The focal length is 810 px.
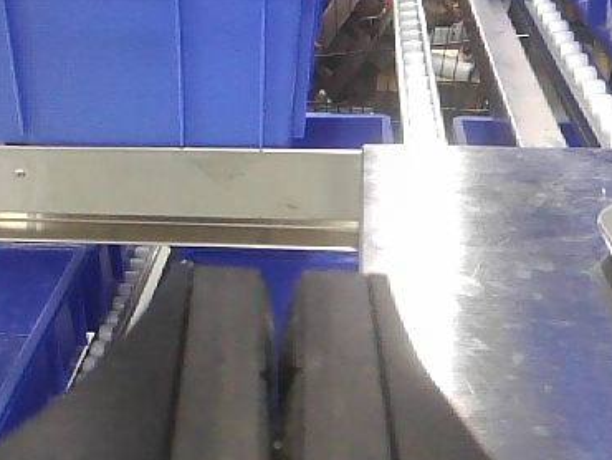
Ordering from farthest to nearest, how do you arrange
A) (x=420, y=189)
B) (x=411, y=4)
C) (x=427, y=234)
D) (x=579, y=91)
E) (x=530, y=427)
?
(x=411, y=4), (x=579, y=91), (x=420, y=189), (x=427, y=234), (x=530, y=427)

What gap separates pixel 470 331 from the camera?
0.40 m

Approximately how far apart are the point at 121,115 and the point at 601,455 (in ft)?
1.42

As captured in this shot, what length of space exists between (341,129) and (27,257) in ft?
1.70

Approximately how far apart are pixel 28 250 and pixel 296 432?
45.31 inches

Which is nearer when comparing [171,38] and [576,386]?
[576,386]

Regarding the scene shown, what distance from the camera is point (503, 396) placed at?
362mm

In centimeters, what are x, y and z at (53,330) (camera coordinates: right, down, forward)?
(-31.8, 12.6, 104.1)

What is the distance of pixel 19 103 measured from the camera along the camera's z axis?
2.060 feet

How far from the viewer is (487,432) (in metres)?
0.34

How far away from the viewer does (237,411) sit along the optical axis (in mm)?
88

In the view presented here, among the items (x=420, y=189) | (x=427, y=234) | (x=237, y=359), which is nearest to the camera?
(x=237, y=359)

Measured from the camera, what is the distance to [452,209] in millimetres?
525

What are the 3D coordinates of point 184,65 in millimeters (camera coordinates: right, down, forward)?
(-92, -124, 608)

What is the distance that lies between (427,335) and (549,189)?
20.0 cm

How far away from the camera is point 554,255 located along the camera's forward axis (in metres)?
0.47

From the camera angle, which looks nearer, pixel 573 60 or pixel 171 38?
pixel 171 38

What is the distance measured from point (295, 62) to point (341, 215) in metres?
0.14

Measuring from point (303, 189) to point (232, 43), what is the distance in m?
0.13

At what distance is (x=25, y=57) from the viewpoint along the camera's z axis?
0.61m

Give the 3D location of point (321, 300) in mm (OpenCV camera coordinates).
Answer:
(2, 9, 109)

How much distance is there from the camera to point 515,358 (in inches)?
15.17

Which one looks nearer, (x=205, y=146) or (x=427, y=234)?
(x=427, y=234)
